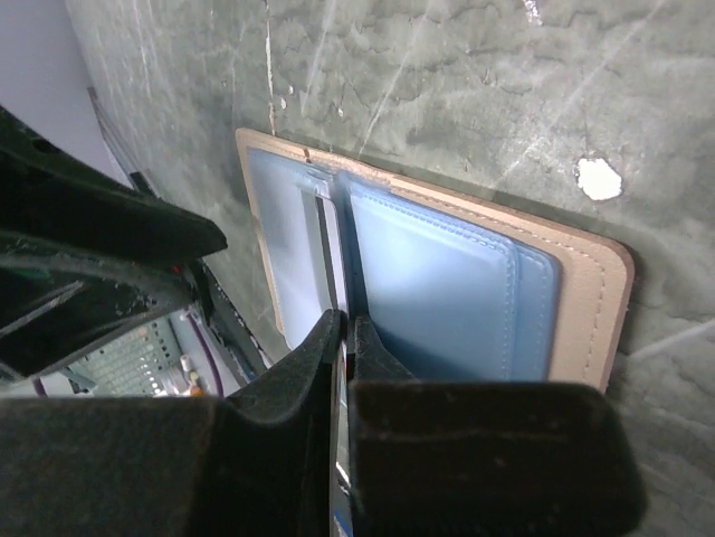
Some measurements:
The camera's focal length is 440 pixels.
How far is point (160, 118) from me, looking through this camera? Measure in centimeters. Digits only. 31.0
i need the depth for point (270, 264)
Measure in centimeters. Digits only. 20.5
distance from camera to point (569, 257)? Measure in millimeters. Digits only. 79
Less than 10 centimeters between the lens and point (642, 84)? Yes
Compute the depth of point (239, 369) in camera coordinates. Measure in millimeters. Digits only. 380
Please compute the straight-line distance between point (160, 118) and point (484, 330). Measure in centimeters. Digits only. 29.6
